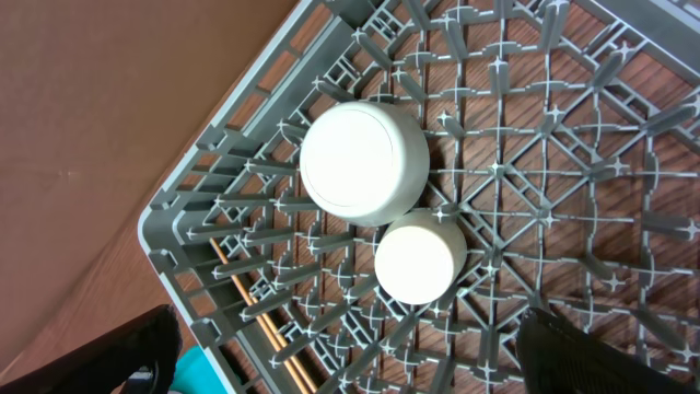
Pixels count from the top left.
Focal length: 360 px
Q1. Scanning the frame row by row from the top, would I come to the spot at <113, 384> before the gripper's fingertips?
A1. no

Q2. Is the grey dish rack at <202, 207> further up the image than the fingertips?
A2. yes

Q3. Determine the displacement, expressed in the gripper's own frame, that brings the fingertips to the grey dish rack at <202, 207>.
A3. left 7.4 in, then down 5.2 in, then forward 13.1 in

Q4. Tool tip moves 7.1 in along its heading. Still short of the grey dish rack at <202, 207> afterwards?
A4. yes

